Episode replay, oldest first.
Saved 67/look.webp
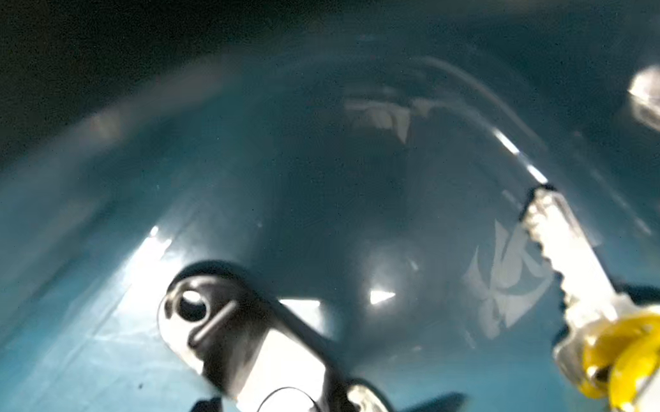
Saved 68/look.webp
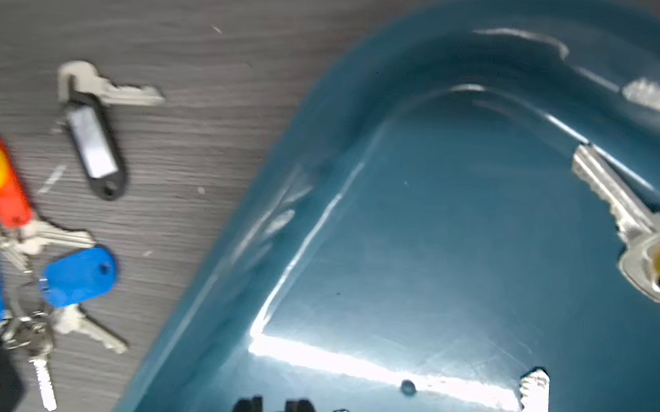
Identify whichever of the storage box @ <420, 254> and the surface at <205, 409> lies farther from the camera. surface at <205, 409>
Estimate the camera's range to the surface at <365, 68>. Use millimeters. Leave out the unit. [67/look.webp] 78
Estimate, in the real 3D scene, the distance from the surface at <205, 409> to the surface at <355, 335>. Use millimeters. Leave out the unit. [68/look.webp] 81
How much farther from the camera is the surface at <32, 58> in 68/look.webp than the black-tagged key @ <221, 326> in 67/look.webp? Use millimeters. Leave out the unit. 92
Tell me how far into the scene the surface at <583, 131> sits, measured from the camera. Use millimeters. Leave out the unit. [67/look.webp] 85
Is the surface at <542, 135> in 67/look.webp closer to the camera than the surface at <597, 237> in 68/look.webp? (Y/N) Y
